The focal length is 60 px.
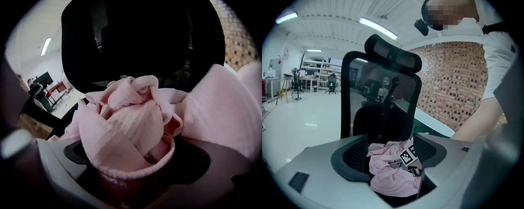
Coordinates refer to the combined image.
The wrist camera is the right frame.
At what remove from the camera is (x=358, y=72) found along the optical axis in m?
0.256

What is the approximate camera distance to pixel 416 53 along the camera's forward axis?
1543 millimetres

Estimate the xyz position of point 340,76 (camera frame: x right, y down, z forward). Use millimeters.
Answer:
(-3677, -1889, 3348)

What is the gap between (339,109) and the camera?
5.304 feet

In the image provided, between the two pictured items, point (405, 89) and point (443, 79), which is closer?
point (405, 89)

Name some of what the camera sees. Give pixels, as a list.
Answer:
- garment (388, 179)

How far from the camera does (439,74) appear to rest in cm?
108.6

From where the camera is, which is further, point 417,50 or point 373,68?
point 417,50

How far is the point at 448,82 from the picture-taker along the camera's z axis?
0.956 metres

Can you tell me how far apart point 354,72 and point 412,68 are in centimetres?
32.5

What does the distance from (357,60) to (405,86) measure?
29.9 centimetres

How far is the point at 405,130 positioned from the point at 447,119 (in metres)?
1.130

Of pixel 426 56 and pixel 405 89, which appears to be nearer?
pixel 405 89

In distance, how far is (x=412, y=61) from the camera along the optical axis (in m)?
0.326

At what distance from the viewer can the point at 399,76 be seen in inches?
13.42

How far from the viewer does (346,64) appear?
0.733 feet

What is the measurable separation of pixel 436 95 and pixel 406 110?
45.51 inches

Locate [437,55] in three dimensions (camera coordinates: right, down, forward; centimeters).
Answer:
(109.7, -117.5, 106.7)
